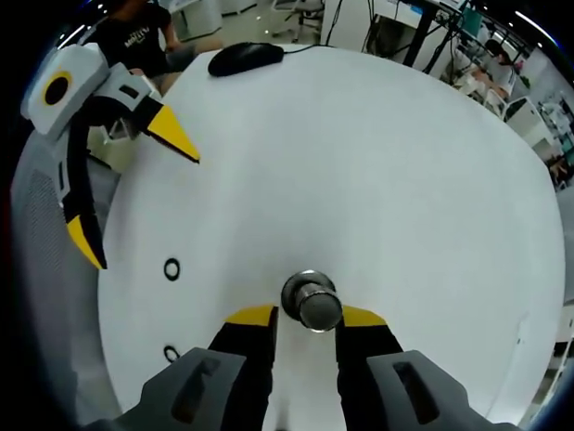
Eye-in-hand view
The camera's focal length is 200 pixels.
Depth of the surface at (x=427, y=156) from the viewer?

17.0cm.

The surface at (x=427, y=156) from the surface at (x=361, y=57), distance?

Straight line: 21.7cm.

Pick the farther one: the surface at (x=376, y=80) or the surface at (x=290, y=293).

The surface at (x=376, y=80), by depth.

